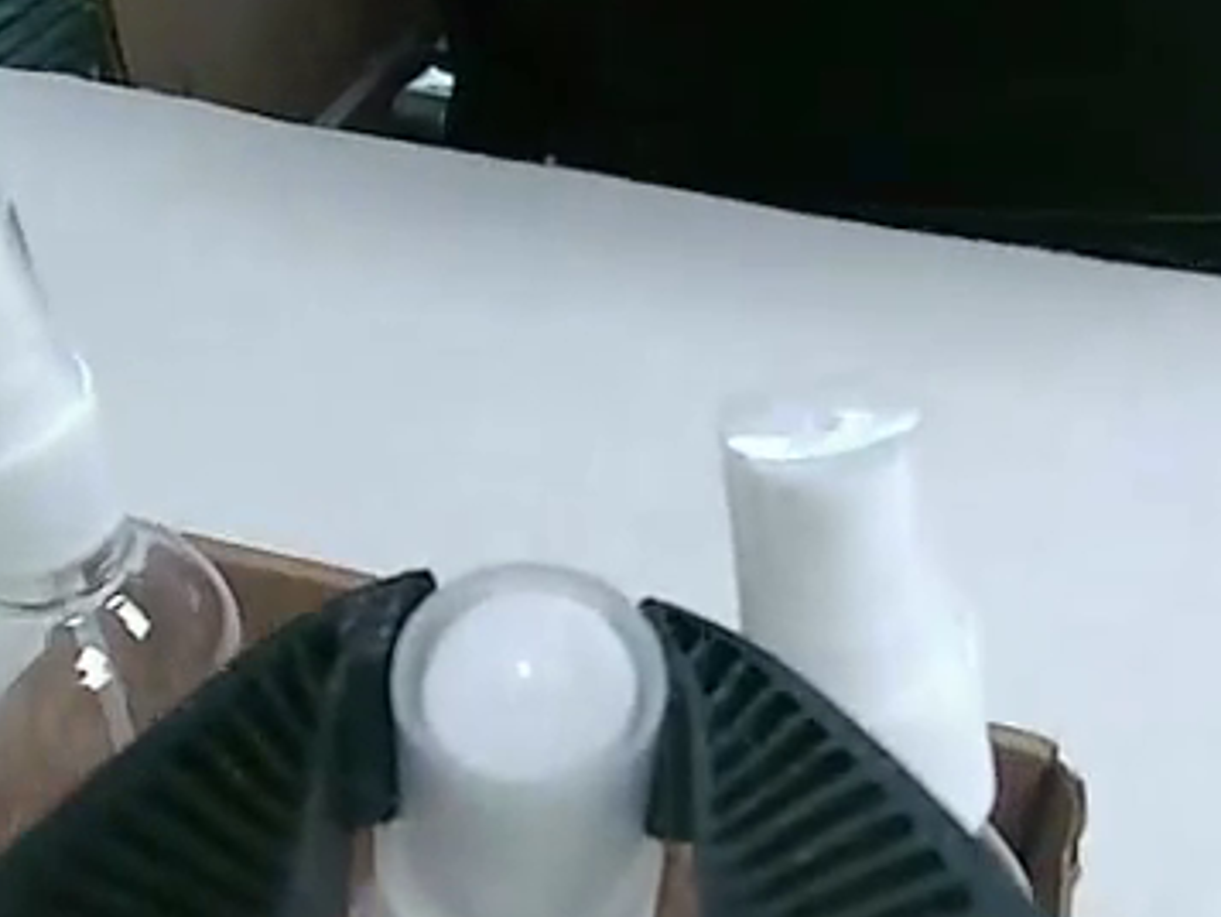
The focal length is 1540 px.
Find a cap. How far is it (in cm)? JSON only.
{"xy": [507, 733], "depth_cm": 12.1}
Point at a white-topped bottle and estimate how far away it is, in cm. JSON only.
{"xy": [849, 597], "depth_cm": 13.0}
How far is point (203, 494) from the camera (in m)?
0.352
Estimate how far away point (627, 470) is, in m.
0.360
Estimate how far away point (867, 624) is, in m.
0.132
